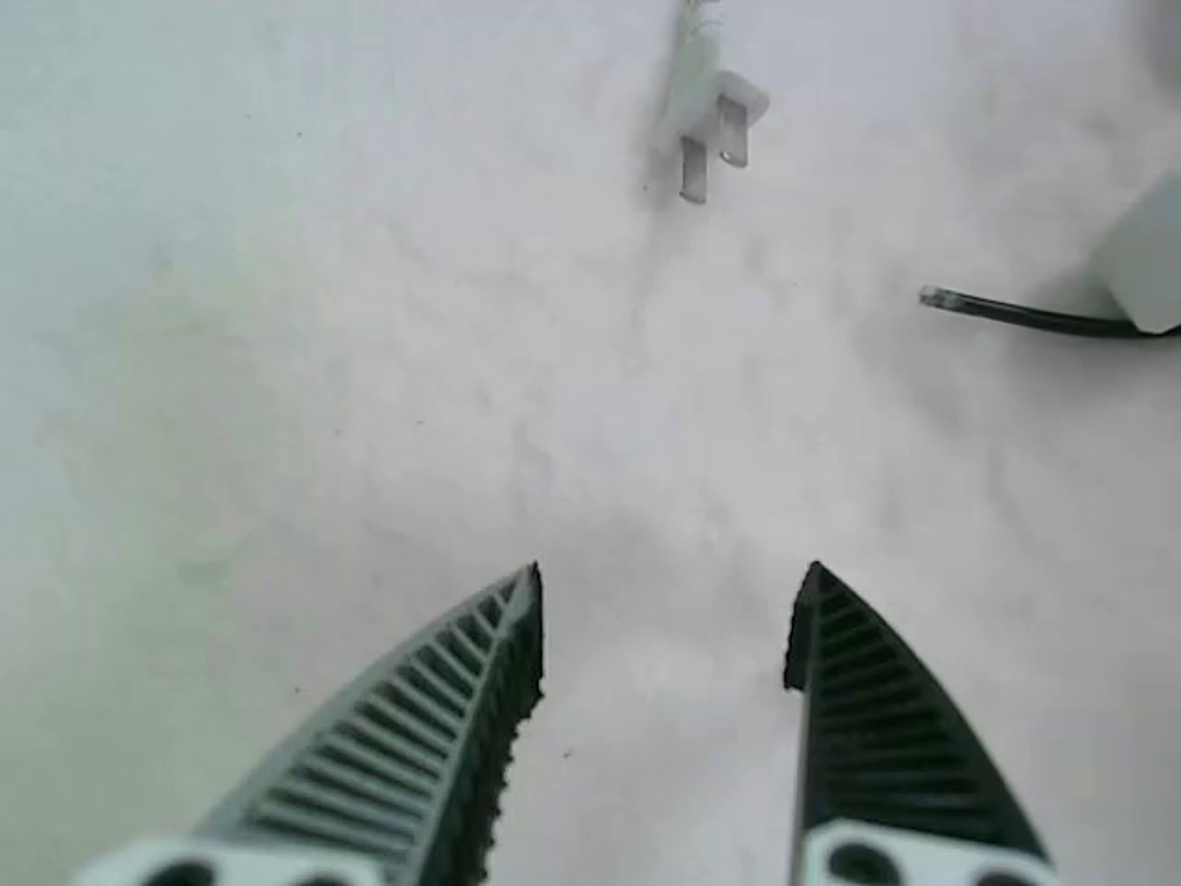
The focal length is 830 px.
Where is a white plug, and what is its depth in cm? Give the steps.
Pixel: (715, 106)
Edge pixels: (670, 93), (762, 114)
Apparent size = sqrt((762 - 670)**2 + (114 - 93)**2) = 94 px
Actual size ~ 1.9 cm
Distance = focal length * actual size / apparent size = 830 * 1.9 / 94 = 16.8 cm
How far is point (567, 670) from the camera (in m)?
0.161
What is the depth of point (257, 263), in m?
0.185
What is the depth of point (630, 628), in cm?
16.0
